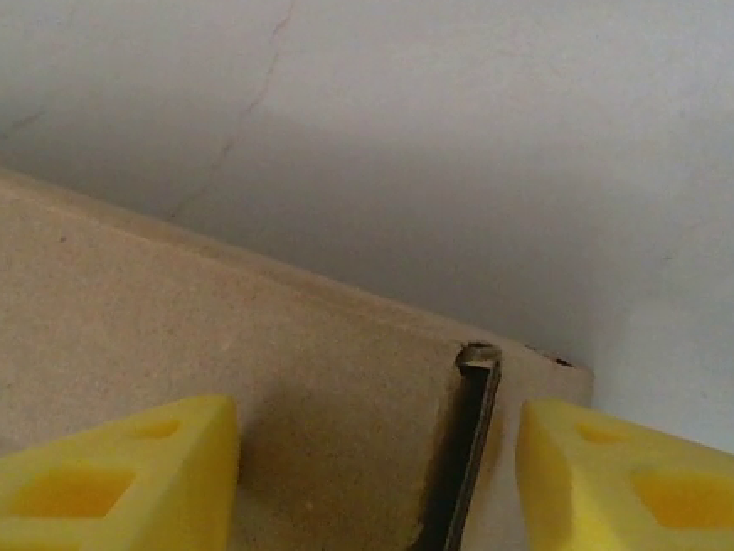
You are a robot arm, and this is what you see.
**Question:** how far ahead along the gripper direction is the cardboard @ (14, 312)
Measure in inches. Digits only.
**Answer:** 1.0

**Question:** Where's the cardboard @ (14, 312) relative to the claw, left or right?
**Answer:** left

